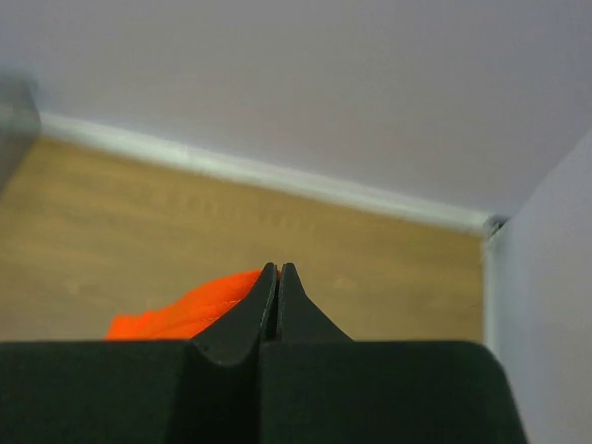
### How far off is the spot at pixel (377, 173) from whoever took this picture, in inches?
24.8in

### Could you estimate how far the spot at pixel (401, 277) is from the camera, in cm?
57.7cm

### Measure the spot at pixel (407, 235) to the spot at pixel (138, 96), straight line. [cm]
47.3cm

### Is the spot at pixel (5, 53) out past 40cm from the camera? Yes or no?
yes

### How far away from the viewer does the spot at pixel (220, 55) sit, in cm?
51.9cm

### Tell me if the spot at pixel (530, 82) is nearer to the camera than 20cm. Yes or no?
no

